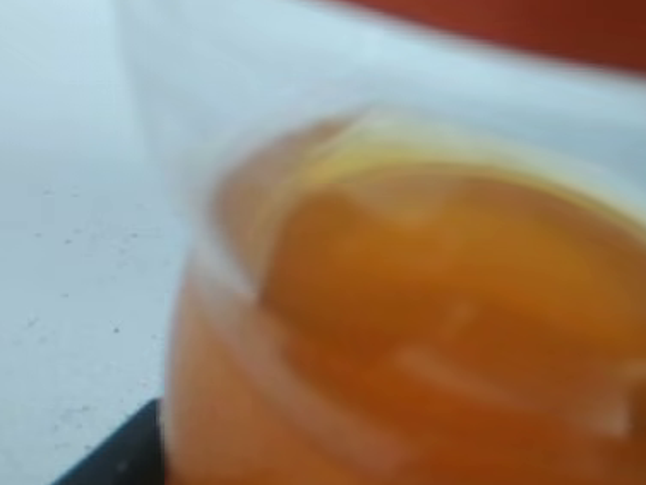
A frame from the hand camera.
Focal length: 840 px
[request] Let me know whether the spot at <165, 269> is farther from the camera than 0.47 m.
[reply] no
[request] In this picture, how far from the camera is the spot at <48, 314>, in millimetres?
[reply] Maybe 186 mm.
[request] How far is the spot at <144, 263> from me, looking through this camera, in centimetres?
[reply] Around 20.3 cm.
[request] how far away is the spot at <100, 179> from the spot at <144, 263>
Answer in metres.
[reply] It's about 0.039 m.
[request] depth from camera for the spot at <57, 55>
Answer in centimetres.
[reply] Looks like 28.7 cm.
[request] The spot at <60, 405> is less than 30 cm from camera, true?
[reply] yes
